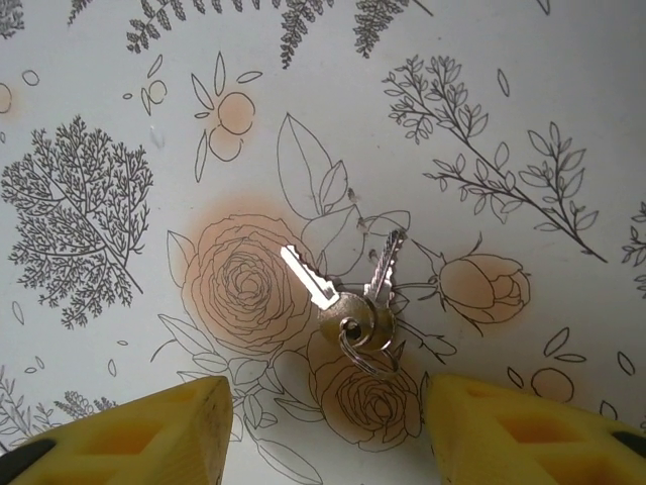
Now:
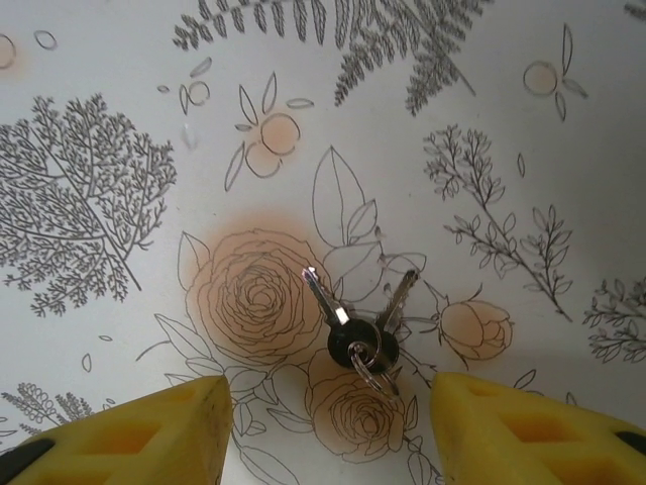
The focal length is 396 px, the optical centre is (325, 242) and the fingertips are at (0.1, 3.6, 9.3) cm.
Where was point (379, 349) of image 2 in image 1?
[373, 325]
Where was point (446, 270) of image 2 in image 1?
[436, 223]
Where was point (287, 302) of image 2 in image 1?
[273, 286]
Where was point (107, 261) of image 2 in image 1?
[111, 270]
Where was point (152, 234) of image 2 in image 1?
[143, 238]
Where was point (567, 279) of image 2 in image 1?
[590, 209]
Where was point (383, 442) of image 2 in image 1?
[399, 426]
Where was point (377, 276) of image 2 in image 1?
[359, 243]
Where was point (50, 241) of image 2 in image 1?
[65, 259]
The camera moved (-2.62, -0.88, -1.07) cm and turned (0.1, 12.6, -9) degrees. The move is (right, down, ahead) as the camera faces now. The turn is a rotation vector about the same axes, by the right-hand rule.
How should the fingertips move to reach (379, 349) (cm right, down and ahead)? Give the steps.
Same point in image 1: (373, 325)
Lens distortion: small
Without the rotation = (373, 325) rotated by (-0.1, -12.6, 9) degrees = (272, 325)
Shift in x = 272 - 379 = -107 px
Pixels from centre = 272 - 325 = -53 px
Depth = (focal length * move right - pixels from centre * move ahead) / shift = (396 * (-2.62) - (-53) * (-1.07)) / (-107) = (-1037.52 - 56.71) / (-107) = -1094.23 / (-107) = 10.2 cm
Right of the camera = (x - centre x) * depth / focal length = (379 - 325) * 10.2 / 396 = 1.4 cm
Down from the camera = (y - centre y) * depth / focal length = (349 - 242) * 10.2 / 396 = 2.8 cm
Offset = (right, down, depth) - fingertips = (1.4, 2.8, 10.2) - (0.1, 3.6, 9.3) = (1.3, -0.8, 0.9) cm
If I closed now, would that point be between the fingertips? maybe
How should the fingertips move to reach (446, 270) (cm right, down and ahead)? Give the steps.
Same point in image 1: (436, 223)
Lens distortion: small
Without the rotation = (436, 223) rotated by (-0.1, -12.6, 9) degrees = (348, 235)
Shift in x = 348 - 446 = -98 px
Pixels from centre = 348 - 325 = 23 px
Depth = (focal length * move right - pixels from centre * move ahead) / shift = (396 * (-2.62) - 23 * (-1.07)) / (-98) = (-1037.52 - (-24.61)) / (-98) = -1012.91 / (-98) = 10.3 cm
Right of the camera = (x - centre x) * depth / focal length = (446 - 325) * 10.3 / 396 = 3.1 cm
Down from the camera = (y - centre y) * depth / focal length = (270 - 242) * 10.3 / 396 = 0.7 cm
Offset = (right, down, depth) - fingertips = (3.1, 0.7, 10.3) - (0.1, 3.6, 9.3) = (3.0, -2.9, 1.0) cm
If I closed now, would that point be between the fingertips? no
